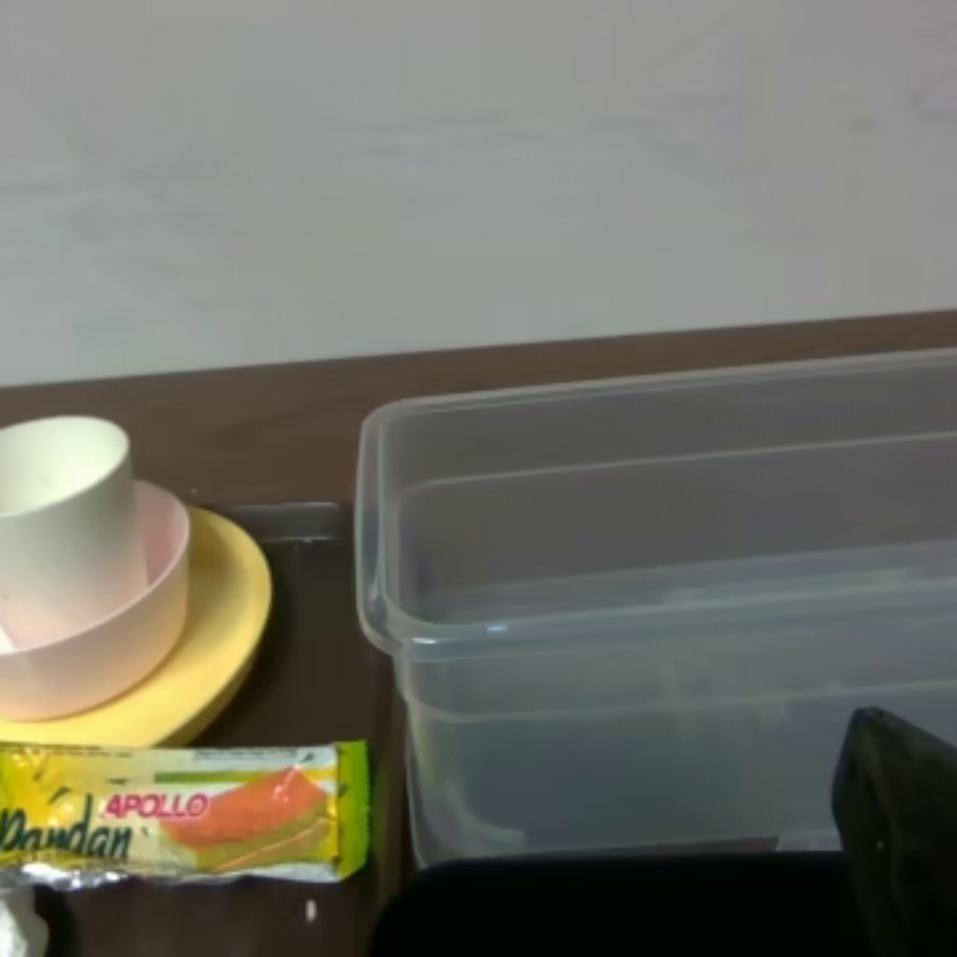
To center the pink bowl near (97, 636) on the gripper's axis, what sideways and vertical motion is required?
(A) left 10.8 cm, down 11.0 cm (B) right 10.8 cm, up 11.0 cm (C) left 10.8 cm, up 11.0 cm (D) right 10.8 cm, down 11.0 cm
(A) left 10.8 cm, down 11.0 cm
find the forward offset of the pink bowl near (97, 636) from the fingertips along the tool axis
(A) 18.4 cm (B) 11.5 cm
(A) 18.4 cm
